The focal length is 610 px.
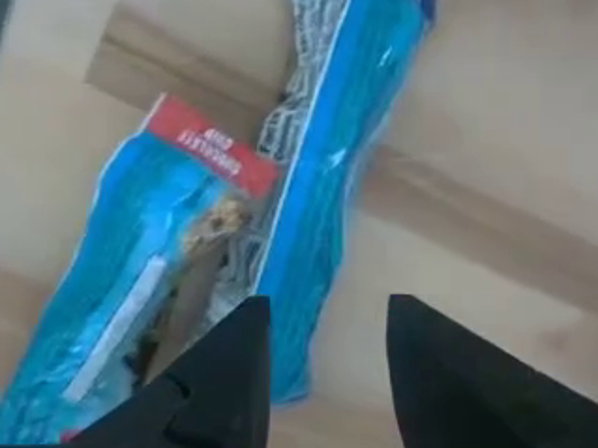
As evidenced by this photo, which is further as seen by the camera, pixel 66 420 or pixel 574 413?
pixel 66 420

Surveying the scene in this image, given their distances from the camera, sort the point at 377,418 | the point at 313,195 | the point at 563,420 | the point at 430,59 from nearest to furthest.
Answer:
1. the point at 563,420
2. the point at 313,195
3. the point at 430,59
4. the point at 377,418

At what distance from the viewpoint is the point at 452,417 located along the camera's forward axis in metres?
0.08

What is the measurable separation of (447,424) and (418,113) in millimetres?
113

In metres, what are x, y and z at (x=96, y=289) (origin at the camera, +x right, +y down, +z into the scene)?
(-0.049, 0.016, 0.148)

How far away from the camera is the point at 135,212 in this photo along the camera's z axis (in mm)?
146

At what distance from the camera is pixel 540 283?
19.4cm

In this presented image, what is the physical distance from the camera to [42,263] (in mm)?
164

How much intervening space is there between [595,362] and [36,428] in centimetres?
17.1

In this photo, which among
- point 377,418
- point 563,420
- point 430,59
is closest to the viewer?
point 563,420

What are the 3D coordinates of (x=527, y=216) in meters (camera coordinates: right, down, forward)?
(0.069, -0.002, 0.189)

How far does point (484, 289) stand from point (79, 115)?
129 mm

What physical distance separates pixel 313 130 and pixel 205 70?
1.41 inches

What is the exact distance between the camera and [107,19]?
0.15 meters

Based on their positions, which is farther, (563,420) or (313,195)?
(313,195)

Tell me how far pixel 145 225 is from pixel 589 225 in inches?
5.35

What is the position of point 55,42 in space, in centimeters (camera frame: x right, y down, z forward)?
(-6.3, -4.7, 15.3)

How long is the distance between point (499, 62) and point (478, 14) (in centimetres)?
1.5

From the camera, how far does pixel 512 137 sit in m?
0.18

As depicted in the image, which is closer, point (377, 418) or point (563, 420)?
point (563, 420)

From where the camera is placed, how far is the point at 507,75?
0.18m

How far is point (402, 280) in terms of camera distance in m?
0.18

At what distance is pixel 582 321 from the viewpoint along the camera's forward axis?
200mm
